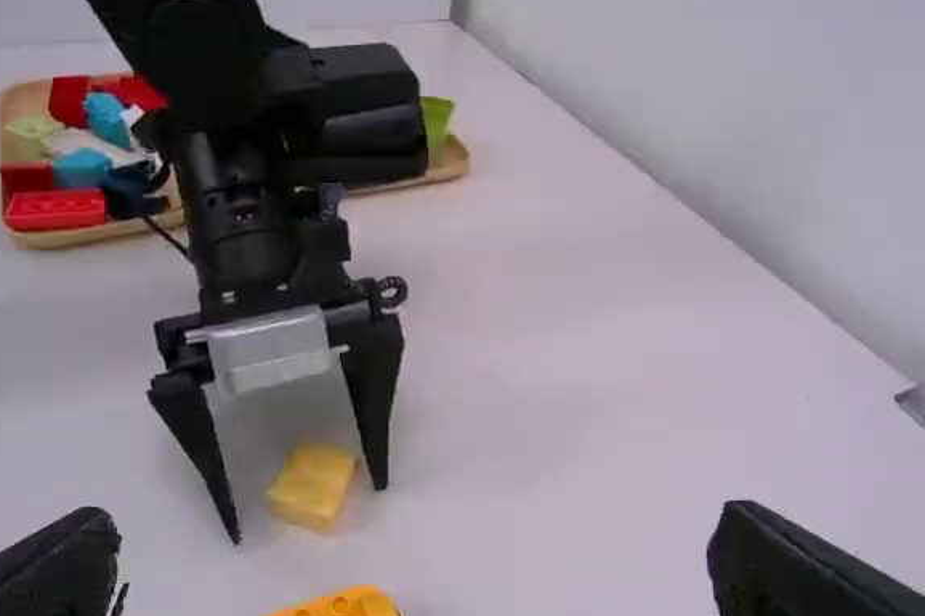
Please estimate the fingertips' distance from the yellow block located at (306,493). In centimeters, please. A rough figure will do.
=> The yellow block located at (306,493) is 22 centimeters away.
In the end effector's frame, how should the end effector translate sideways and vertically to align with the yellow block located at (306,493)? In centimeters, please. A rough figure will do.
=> The sideways and vertical offset from the gripper's axis to the yellow block located at (306,493) is 5 centimeters left and 14 centimeters down.
